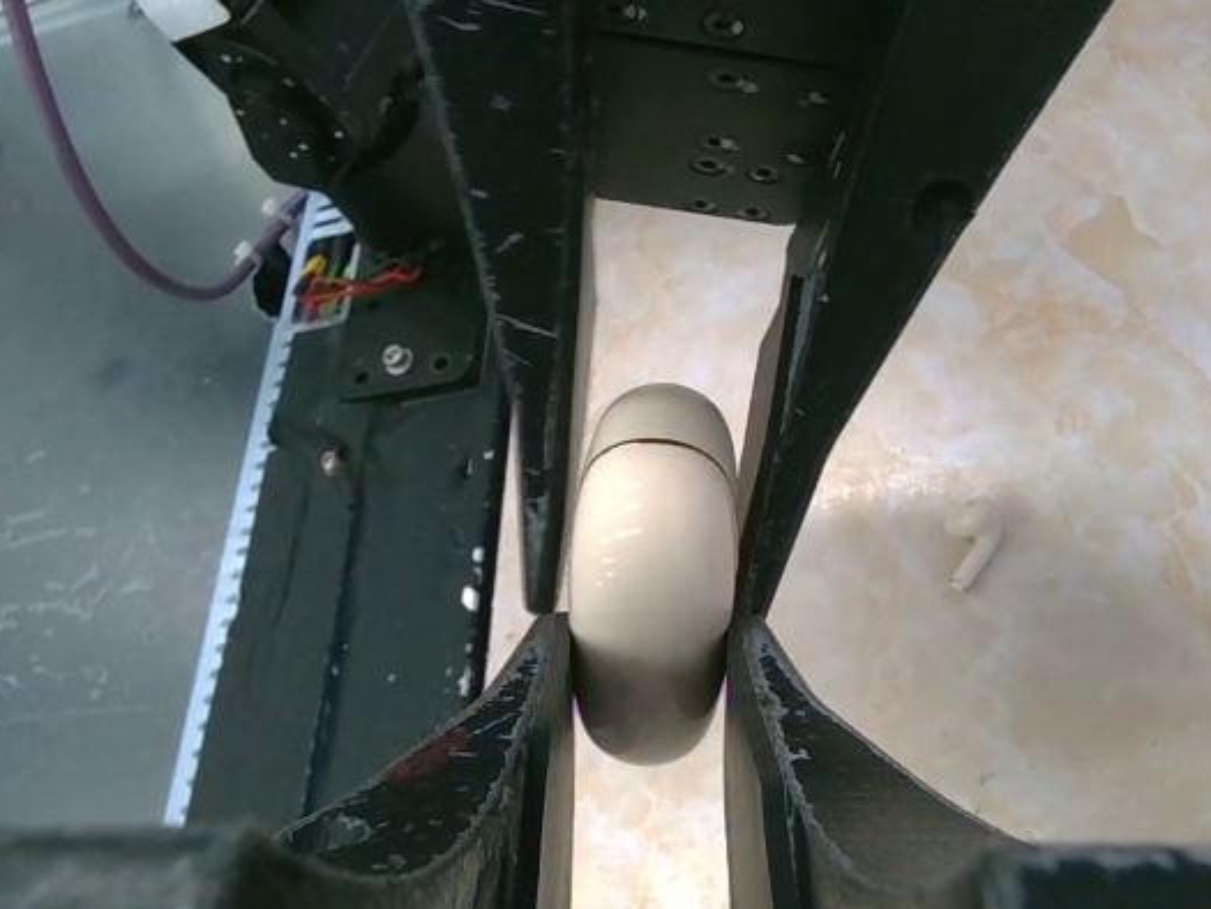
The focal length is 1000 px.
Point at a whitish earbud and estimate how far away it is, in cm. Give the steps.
Position in the image: (974, 520)
Edges: (972, 499), (978, 573)
Size in the image = √((978 − 972)² + (573 − 499)²) = 74 px
True size ≈ 2.5 cm
Distance = focal length × true size / size in the image = 1000 × 2.5 / 74 = 33.8 cm
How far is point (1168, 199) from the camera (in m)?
0.371
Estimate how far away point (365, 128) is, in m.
0.379
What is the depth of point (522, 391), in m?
0.143
